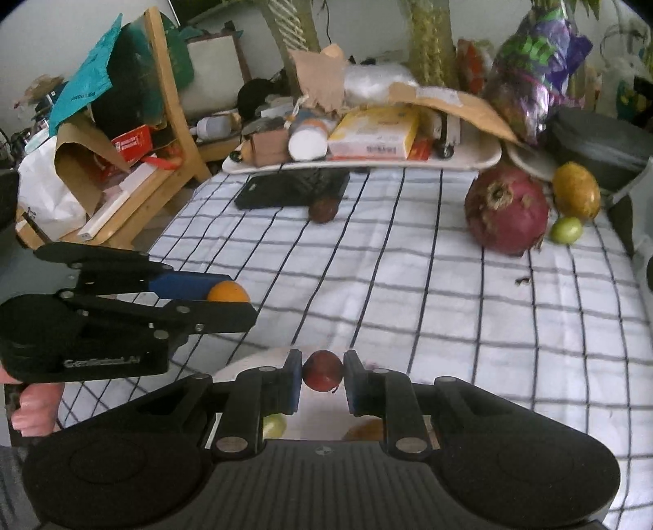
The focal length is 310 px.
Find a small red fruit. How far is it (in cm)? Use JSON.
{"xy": [323, 371], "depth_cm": 11.9}
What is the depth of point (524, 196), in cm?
19.3
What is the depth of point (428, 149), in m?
0.363
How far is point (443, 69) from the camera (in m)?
0.353
